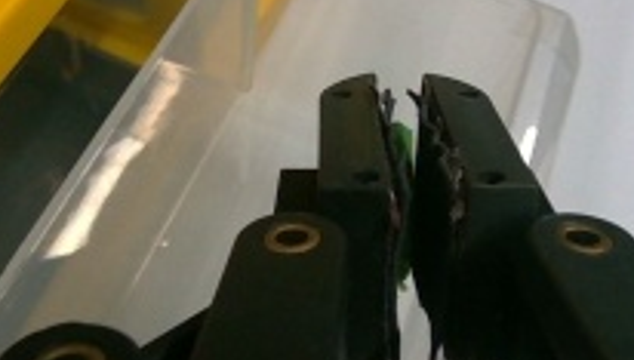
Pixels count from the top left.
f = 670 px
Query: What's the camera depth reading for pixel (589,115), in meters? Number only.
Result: 0.252
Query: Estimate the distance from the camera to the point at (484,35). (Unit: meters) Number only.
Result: 0.148
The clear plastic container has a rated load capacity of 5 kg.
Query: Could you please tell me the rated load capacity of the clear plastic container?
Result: The clear plastic container is rated for a load of 5 kg.
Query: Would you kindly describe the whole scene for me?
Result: A black two-fingered gripper reaches into view, with ragged dark material lining the inner faces of its fingers and a bit of green visible between them. Behind it is a clear plastic container with shiny reflections. There is something yellow in the upper left and a pale surface on the right.
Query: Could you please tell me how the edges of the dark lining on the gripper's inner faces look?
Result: Ragged and torn
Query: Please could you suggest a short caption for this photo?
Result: Black gripper over a clear plastic container
